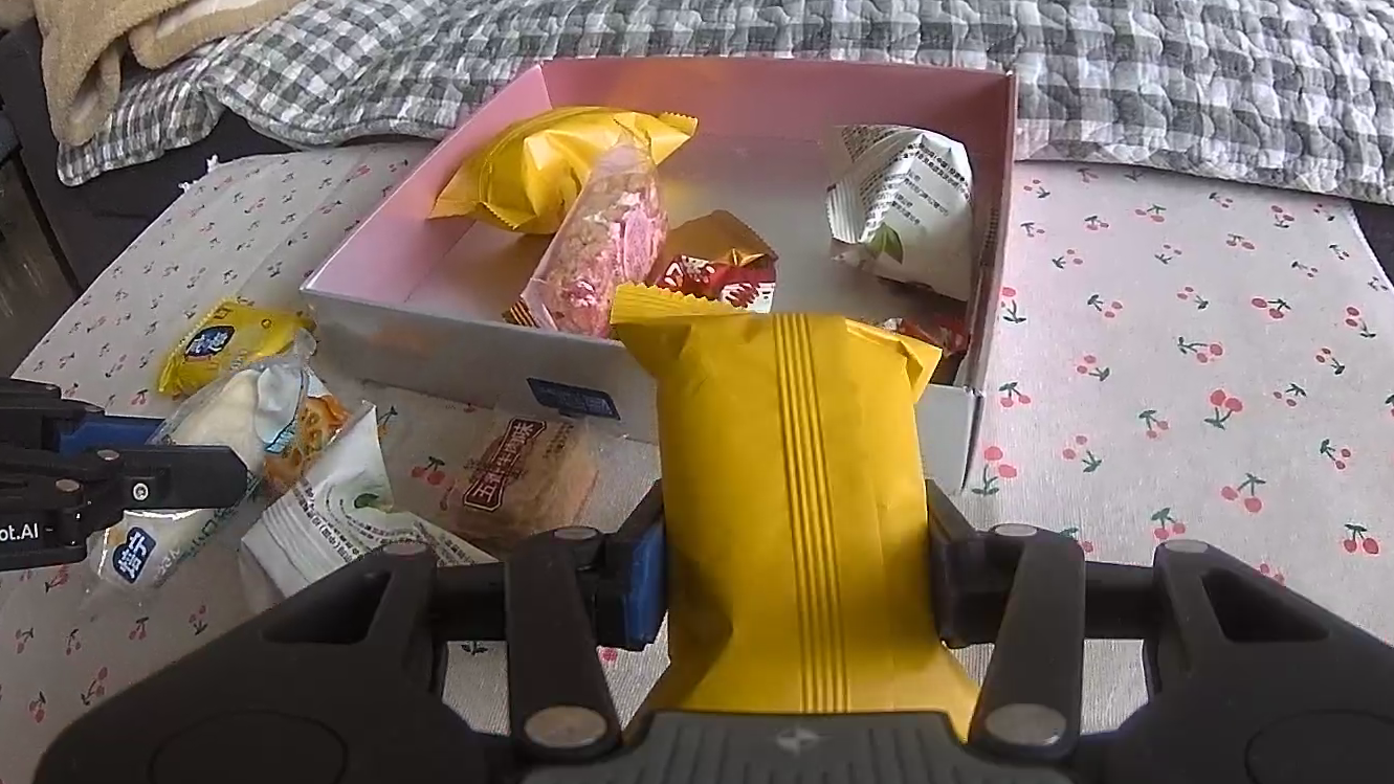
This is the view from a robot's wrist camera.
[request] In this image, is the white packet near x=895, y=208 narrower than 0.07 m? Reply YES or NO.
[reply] YES.
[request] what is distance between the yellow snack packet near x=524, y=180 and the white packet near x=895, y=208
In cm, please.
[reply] Taking depth into account, the yellow snack packet near x=524, y=180 and the white packet near x=895, y=208 are 15.0 cm apart.
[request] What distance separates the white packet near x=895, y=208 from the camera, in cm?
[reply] From the lens, the white packet near x=895, y=208 is about 26.3 cm away.
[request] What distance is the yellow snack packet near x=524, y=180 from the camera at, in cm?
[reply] Seen from the camera, the yellow snack packet near x=524, y=180 lies at a depth of 30.0 cm.
